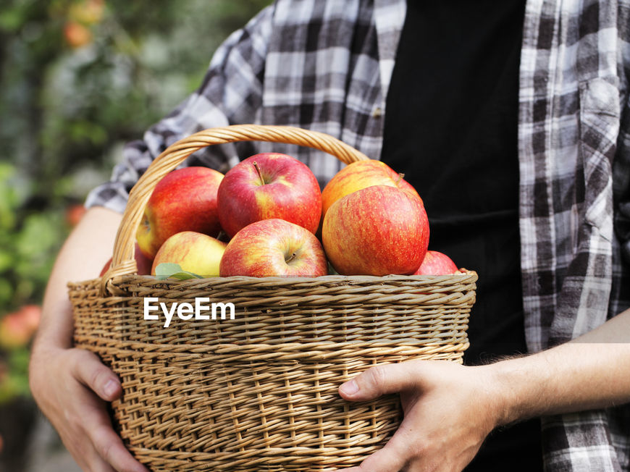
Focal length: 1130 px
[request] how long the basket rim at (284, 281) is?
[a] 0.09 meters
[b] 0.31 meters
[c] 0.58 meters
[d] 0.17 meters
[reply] b
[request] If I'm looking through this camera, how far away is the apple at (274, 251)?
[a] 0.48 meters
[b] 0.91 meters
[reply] b
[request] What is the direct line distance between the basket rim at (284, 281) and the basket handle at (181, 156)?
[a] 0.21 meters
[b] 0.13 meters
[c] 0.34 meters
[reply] a
